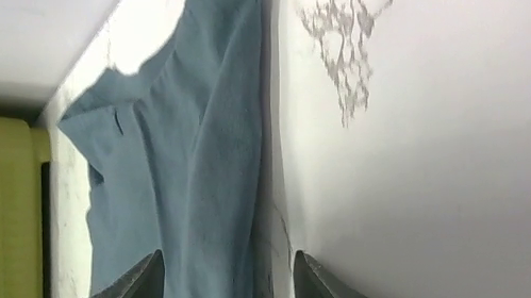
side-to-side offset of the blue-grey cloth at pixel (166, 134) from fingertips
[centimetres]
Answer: 3.5 cm to the left, more or less.
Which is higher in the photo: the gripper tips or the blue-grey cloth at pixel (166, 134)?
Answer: In the photo, the blue-grey cloth at pixel (166, 134) appears higher than the gripper tips.
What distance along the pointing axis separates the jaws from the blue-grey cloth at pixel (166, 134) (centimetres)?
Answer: Around 9.8 cm forward.
